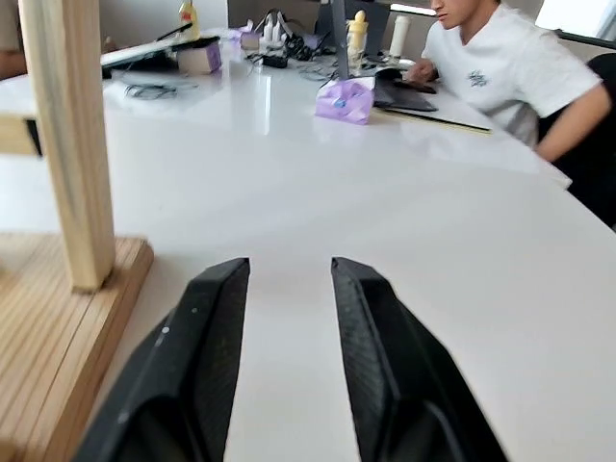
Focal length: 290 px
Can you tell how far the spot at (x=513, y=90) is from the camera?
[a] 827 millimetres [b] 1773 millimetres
a
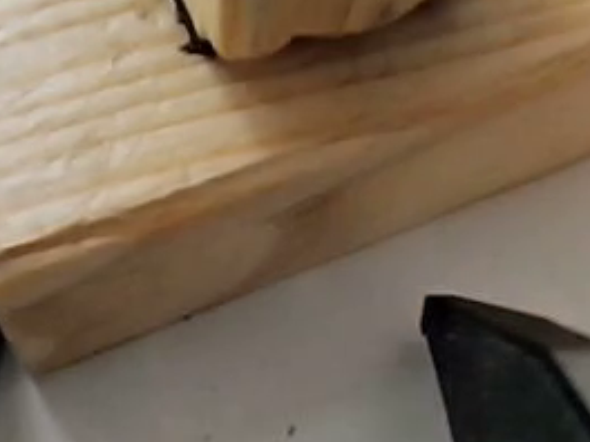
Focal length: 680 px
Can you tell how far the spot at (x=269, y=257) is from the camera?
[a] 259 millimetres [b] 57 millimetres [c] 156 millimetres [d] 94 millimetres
d
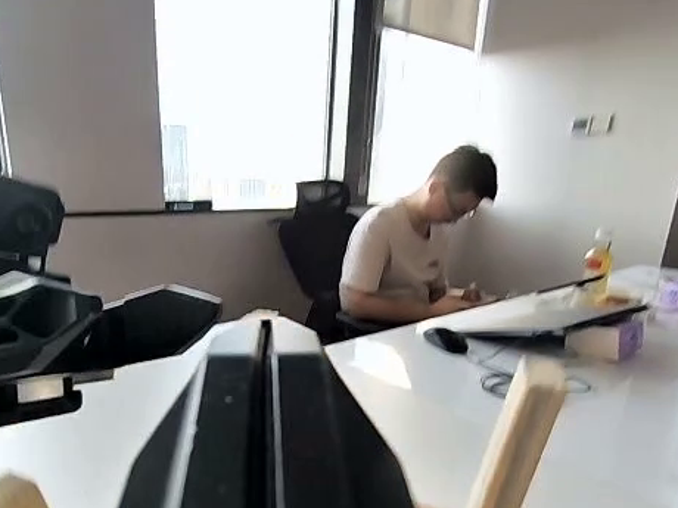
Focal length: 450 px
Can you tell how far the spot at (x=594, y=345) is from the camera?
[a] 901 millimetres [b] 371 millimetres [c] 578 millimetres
a
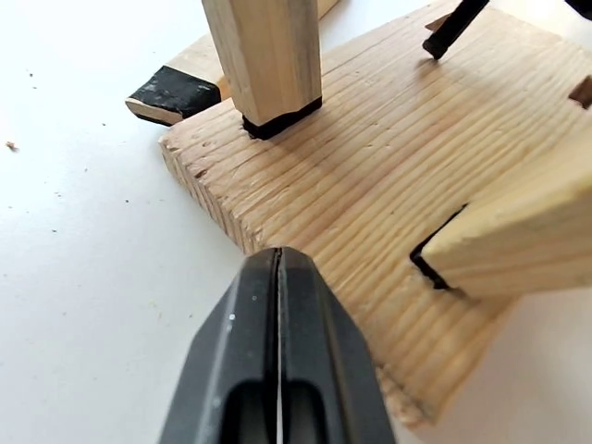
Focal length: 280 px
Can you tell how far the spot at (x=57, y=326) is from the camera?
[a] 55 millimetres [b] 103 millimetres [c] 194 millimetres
b
